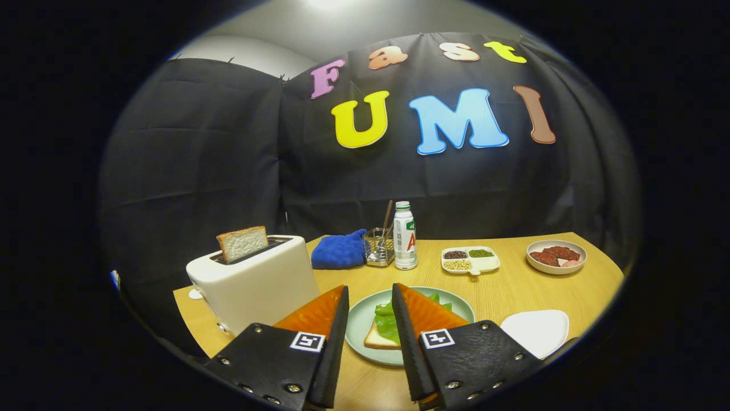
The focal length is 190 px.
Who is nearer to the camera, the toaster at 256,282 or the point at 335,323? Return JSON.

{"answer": "point at 335,323"}

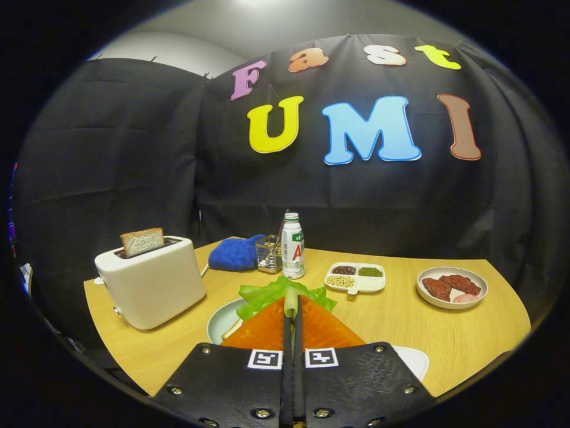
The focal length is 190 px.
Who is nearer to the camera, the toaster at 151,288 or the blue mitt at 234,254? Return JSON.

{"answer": "toaster"}

